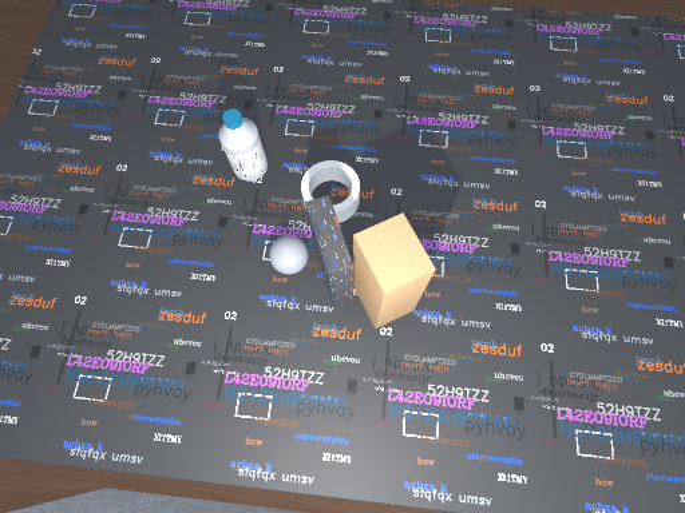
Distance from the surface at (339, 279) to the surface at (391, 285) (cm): 11.3 centimeters
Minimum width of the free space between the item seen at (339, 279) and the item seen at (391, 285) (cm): 0.8 centimeters
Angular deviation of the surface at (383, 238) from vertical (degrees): 90 degrees
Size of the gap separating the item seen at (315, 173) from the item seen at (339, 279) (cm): 3.5 centimeters
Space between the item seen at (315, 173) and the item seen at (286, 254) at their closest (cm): 5.7 centimeters
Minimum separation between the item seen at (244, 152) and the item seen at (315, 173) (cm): 8.6 centimeters
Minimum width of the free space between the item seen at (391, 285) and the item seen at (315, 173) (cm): 11.4 centimeters
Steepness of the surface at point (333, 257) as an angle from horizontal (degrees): 0 degrees
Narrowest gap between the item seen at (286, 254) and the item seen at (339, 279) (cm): 1.3 centimeters
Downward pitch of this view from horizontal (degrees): 70 degrees
